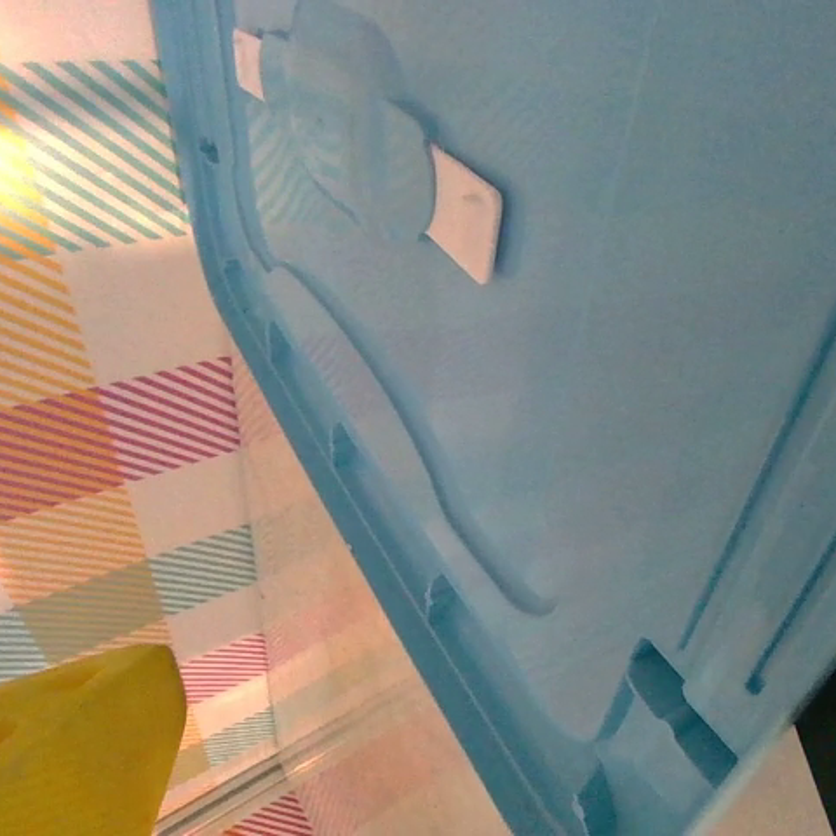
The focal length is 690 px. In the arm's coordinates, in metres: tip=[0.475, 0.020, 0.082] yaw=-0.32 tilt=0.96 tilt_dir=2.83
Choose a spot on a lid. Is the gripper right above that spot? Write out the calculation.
Lid: pixel (627, 434)
Where the gripper would land: (728, 543)
Gap right in the picture ≈ -0.028 m
Gap up in the picture ≈ 0.009 m
Picture right, in the arm's axes = (cos(yaw), sin(yaw)) = (cos(-0.32), sin(-0.32)) = (0.949, -0.315)
Picture up, in the arm's axes = (-sin(yaw), cos(yaw)) = (0.315, 0.949)
Move = gap right × picture right + gap up × picture up = -0.028 × (0.949, -0.315) + 0.009 × (0.315, 0.949) = (-0.024, 0.017) m
Target = tip + move = (0.475, 0.020) + (-0.024, 0.017) = (0.451, 0.037) m
Length of the move = √((-0.024)² + 0.017²) = 0.029 m
Lined up (within 0.02 m)? 0.029 ≥ 0.02, so no
